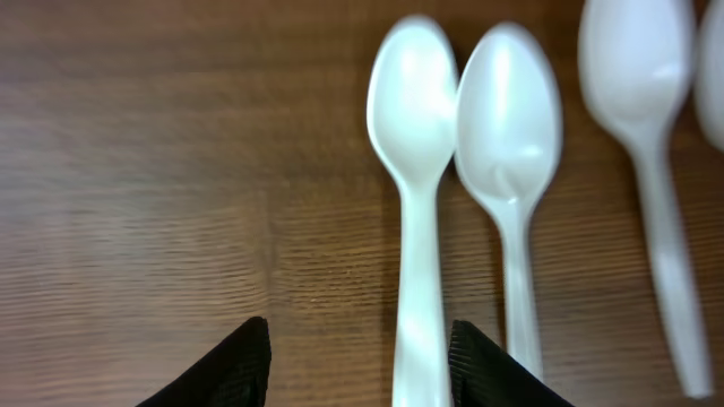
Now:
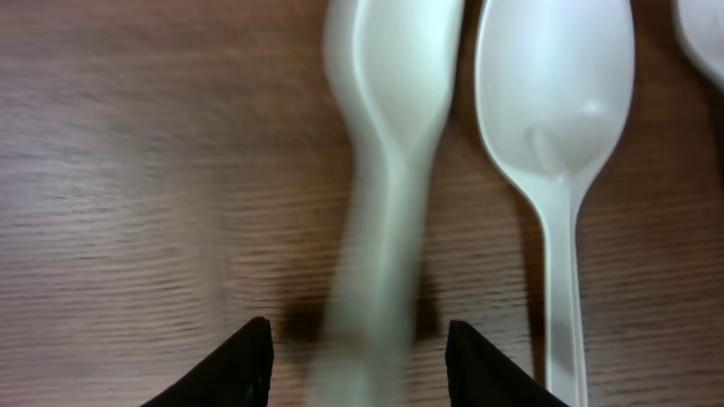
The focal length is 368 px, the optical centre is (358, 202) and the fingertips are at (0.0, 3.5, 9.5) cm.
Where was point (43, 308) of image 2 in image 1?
[139, 288]
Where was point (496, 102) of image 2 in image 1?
[469, 148]
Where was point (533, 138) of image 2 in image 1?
[495, 173]
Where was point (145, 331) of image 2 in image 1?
[212, 308]
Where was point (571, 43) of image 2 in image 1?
[517, 111]
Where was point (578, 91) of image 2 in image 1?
[524, 142]
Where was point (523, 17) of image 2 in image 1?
[486, 95]
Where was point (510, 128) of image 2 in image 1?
[480, 166]
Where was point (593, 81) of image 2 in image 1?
[533, 136]
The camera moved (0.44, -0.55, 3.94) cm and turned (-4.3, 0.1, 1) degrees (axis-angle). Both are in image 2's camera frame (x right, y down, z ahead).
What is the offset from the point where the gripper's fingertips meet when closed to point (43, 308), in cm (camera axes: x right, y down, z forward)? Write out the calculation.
Same point in image 1: (139, 288)
Lens distortion: small
Without the rotation = (139, 288) rotated by (4.3, -0.1, -1) degrees = (143, 263)
Parallax in x = 143 - 43 = 100 px
Pixels from centre = 143 - 358 = -215 px
Depth = (focal length * move right - pixels from centre * move ahead) / parallax = (368 * 0.44 - (-215) * 3.94) / 100 = (161.92 - (-847.1)) / 100 = 1009.02 / 100 = 10.1 cm
Right of the camera: about -8.8 cm
Down from the camera: about 2.9 cm
From the fingertips = (right, down, depth) - fingertips = (-8.8, 2.9, 10.1) - (0.0, 3.5, 9.5) = (-8.8, -0.6, 0.6) cm
Is that point where the fingertips would close? no
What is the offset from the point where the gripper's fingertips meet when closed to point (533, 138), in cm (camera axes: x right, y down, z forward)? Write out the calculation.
Same point in image 1: (495, 173)
Lens distortion: small
Without the rotation = (495, 173) rotated by (4.3, -0.1, -1) degrees = (495, 143)
Parallax in x = 495 - 533 = -38 px
Pixels from centre = 495 - 358 = 137 px
Depth = (focal length * move right - pixels from centre * move ahead) / parallax = (368 * 0.44 - 137 * 3.94) / (-38) = (161.92 - 539.78) / (-38) = -377.86 / (-38) = 9.9 cm
Right of the camera = (x - centre x) * depth / focal length = (533 - 358) * 9.9 / 368 = 4.7 cm
Down from the camera = (y - centre y) * depth / focal length = (138 - 202) * 9.9 / 368 = -1.7 cm
From the fingertips = (right, down, depth) - fingertips = (4.7, -1.7, 9.9) - (0.0, 3.5, 9.5) = (4.7, -5.2, 0.4) cm
Is that point where the fingertips would close? no
